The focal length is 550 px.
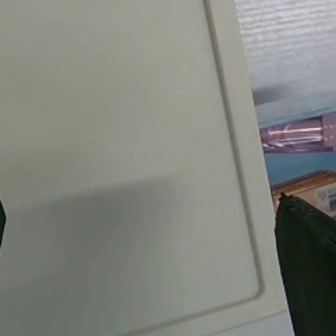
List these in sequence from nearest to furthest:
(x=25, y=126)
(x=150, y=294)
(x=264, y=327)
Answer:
(x=25, y=126) < (x=150, y=294) < (x=264, y=327)

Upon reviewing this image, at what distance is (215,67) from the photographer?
19.9 cm

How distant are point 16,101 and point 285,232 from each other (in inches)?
3.98

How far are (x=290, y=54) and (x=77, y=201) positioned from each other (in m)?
0.23

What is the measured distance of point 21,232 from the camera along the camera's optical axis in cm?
19.4

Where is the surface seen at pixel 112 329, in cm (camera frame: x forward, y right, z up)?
(20.7, -2.1, -6.0)

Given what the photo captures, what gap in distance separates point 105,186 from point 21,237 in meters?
0.04

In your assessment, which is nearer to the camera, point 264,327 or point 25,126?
point 25,126

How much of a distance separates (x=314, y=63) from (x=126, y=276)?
0.23 metres

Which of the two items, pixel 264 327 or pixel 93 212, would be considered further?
pixel 264 327

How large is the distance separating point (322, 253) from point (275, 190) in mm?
176

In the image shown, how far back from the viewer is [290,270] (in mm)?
136

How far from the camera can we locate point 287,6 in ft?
1.19

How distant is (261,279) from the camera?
0.22m

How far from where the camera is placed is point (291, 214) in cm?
13.3

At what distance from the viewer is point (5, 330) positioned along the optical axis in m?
0.20

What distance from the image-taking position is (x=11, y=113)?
0.19 metres

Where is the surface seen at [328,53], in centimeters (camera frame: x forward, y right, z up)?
(37.5, 11.1, 7.9)

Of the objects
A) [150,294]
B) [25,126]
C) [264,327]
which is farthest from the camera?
[264,327]

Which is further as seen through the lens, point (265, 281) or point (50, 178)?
point (265, 281)

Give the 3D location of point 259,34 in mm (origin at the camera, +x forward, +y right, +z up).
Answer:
(363, 62, 90)

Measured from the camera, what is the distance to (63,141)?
0.19 metres
